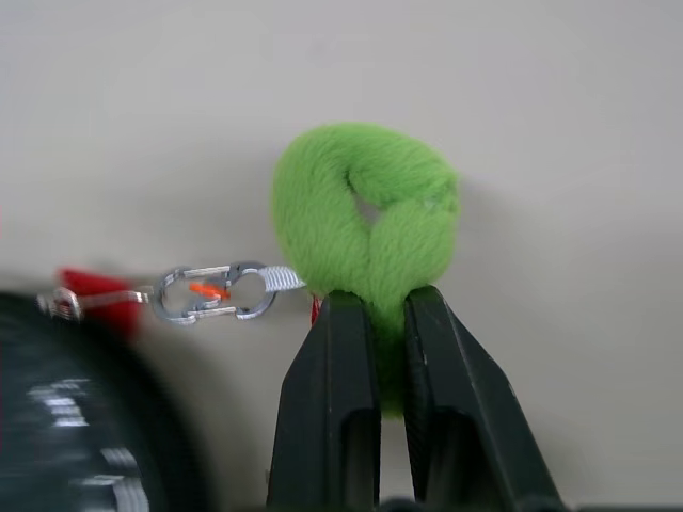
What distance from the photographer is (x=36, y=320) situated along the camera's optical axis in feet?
0.40

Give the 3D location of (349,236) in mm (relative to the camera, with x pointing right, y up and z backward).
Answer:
(3, 4, -90)

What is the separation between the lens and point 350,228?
0.298ft

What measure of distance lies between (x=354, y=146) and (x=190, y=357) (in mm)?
79

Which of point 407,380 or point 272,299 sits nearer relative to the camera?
point 407,380

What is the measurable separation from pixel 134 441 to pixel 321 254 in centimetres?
7.5

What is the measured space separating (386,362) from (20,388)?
108 mm

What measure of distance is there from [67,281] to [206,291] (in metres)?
0.05

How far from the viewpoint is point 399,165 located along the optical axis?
0.09 m

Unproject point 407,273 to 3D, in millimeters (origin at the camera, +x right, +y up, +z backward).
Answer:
(14, -4, -85)

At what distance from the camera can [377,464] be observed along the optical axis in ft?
0.22

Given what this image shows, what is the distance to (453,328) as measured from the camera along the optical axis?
0.07 m

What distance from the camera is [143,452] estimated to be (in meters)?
0.11

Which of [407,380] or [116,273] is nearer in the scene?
[407,380]

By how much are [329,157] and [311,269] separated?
25mm

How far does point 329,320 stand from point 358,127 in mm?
47

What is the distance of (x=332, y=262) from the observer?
8.9 centimetres

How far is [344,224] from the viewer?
0.298 feet

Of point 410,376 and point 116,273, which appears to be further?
point 116,273

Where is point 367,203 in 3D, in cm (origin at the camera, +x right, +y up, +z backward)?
(0.7, 1.2, -9.8)

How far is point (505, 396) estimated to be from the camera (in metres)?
0.07
